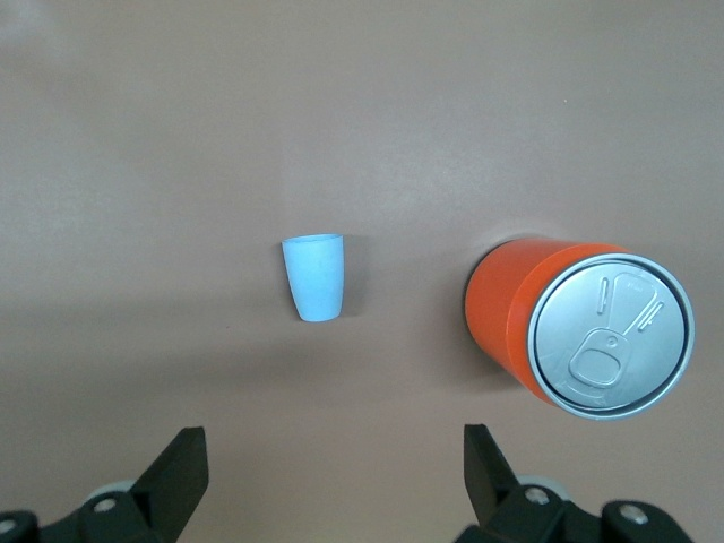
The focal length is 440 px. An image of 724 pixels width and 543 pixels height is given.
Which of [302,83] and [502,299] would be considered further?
[302,83]

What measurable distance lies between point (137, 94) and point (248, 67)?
0.15 metres

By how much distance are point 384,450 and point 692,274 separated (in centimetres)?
51.1

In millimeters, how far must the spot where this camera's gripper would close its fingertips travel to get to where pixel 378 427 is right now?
497

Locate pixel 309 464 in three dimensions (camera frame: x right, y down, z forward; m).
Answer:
(-0.081, 0.279, 0.637)

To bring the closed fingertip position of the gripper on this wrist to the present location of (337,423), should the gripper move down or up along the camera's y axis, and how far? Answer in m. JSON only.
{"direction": "down", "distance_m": 0.157}

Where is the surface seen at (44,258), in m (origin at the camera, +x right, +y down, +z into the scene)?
(-0.437, -0.020, 0.592)

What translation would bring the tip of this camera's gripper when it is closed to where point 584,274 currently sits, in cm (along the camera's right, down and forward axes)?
(21.8, -5.9, 24.8)

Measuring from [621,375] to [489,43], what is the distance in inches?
17.36

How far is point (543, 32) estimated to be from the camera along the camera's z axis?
0.58 metres

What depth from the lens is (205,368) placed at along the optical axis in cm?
61.6

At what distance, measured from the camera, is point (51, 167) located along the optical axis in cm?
57.9

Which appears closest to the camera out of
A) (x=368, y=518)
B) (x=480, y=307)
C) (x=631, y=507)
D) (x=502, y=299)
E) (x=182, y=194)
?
(x=631, y=507)

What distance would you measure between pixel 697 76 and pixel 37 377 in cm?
100.1

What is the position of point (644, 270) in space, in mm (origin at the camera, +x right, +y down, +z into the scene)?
(266, -2, 413)

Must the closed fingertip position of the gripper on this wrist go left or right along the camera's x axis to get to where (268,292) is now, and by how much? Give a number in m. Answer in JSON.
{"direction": "left", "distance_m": 0.122}

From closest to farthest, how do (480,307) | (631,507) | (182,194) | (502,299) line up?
(631,507) < (502,299) < (480,307) < (182,194)

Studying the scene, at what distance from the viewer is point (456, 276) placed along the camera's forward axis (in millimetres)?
612

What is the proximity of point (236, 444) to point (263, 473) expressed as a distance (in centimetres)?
5.9

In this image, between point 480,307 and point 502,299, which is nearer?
point 502,299

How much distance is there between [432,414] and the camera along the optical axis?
633 millimetres

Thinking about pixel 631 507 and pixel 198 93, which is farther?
pixel 198 93

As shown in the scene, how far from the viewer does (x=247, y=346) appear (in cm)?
61.4

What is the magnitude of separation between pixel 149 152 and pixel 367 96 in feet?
0.98

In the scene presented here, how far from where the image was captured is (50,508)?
63.0 centimetres

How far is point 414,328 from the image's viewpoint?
61.8cm

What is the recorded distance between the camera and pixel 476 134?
1.936ft
